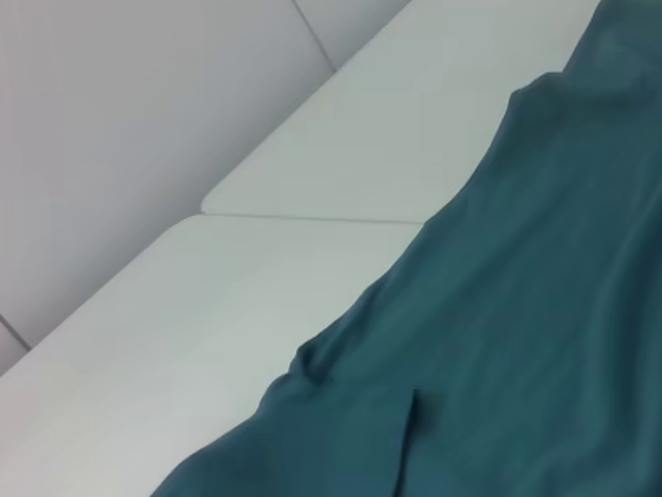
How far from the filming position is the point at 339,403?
50.5 centimetres

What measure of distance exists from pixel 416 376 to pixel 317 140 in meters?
0.39

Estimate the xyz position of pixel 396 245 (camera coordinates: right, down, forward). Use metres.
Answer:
(0.040, -0.002, 0.627)

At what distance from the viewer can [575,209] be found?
54.1 centimetres

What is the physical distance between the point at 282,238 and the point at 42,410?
0.663ft

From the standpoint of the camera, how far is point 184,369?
0.65 metres

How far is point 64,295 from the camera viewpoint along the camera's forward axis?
897 mm

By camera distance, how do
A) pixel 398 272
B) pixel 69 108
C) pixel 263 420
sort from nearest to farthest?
pixel 263 420 → pixel 398 272 → pixel 69 108

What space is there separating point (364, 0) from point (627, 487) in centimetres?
74.6

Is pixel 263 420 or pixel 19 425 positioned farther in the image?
pixel 19 425

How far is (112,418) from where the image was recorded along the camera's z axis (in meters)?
0.65

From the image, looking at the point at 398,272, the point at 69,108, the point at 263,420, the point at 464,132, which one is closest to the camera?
the point at 263,420

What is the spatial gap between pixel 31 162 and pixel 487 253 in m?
0.46

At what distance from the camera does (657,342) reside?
1.381ft

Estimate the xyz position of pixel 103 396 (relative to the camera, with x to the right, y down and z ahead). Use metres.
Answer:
(-0.149, 0.098, 0.683)

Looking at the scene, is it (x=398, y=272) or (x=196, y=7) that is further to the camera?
(x=196, y=7)

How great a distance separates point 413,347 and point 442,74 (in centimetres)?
35.3

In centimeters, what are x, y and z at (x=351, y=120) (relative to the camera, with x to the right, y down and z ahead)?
(1.7, -10.6, 84.7)

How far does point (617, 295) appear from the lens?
0.46m

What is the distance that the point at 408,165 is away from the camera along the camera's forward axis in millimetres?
711

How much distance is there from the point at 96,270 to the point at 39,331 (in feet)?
0.23

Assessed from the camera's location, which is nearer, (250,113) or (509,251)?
(509,251)

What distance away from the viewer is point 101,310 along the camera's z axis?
2.652 ft
